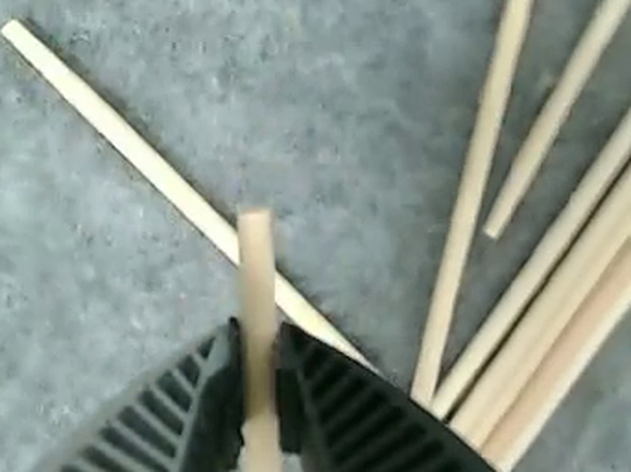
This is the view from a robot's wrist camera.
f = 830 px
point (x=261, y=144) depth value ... 20.3cm
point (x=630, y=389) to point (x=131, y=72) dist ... 15.5cm
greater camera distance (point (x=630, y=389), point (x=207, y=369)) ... point (x=630, y=389)
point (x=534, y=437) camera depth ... 22.5cm
